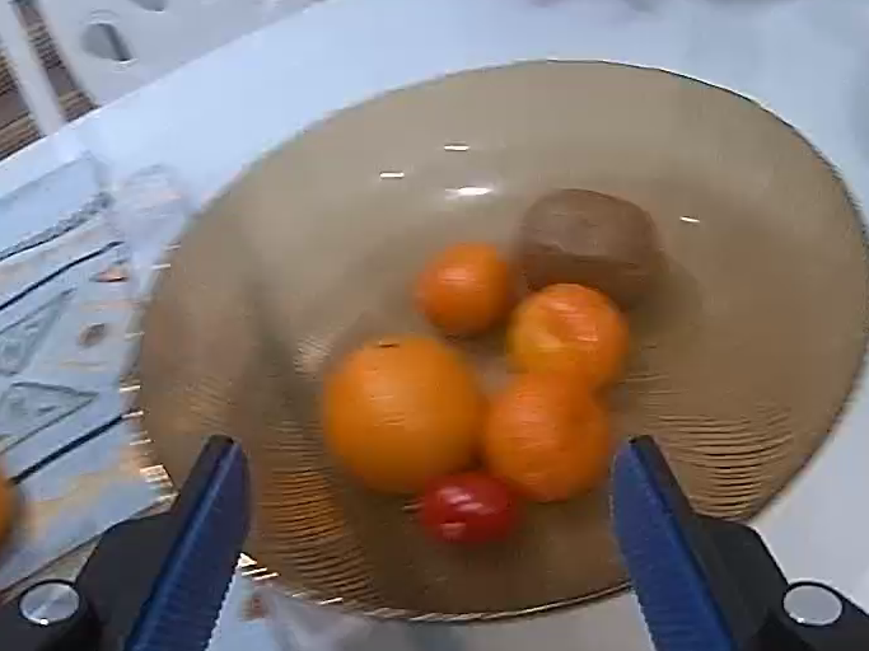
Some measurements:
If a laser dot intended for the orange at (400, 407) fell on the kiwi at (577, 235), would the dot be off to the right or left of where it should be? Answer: Right
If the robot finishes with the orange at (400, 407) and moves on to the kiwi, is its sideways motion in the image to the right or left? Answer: Right
